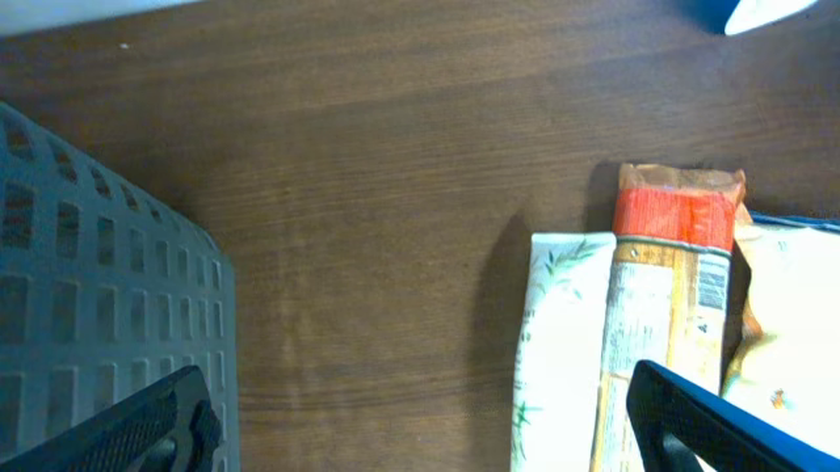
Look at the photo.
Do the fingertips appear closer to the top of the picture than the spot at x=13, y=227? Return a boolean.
False.
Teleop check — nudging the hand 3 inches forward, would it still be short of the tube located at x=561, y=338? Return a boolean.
True
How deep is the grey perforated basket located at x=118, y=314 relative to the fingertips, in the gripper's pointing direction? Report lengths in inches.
4.0 inches.
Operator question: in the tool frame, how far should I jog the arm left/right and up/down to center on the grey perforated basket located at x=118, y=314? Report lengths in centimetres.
15.2 centimetres to the left, 5.6 centimetres down.
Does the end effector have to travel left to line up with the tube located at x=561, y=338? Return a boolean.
False
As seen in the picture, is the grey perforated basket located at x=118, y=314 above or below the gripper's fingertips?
Above.
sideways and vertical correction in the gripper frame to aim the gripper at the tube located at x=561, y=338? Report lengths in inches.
3.9 inches to the right, 4.8 inches down.
